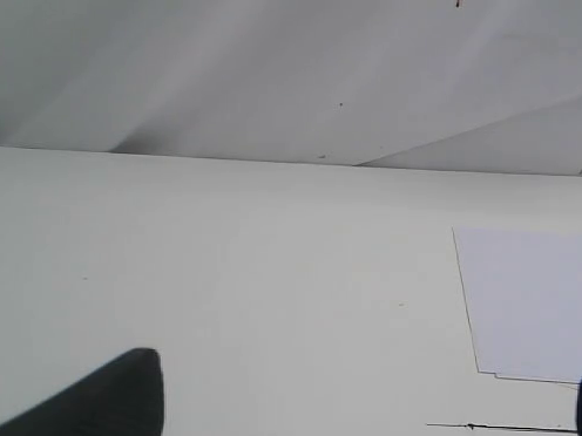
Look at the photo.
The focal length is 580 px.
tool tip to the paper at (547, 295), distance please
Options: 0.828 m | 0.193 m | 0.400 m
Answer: 0.400 m
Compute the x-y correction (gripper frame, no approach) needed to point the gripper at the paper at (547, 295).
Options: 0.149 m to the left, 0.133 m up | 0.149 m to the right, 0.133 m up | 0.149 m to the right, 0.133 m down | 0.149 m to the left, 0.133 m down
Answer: 0.149 m to the right, 0.133 m down
